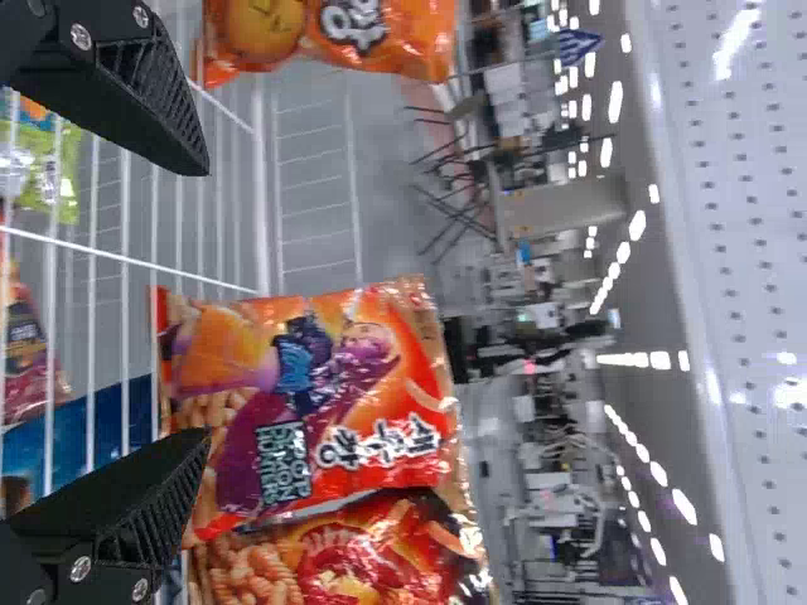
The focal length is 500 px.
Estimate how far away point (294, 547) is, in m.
0.331
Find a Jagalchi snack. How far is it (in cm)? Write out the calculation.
Position in the image: (323, 397)
Edge pixels: (165, 419), (449, 375)
Size in pixels = √((449 - 165)² + (419 - 375)²) = 287 px
Physical size ≈ 20.5 cm
Depth = focal length × physical size / size in pixels = 500 × 20.5 / 287 = 35.7 cm
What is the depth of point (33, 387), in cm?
46.3
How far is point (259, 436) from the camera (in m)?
0.322
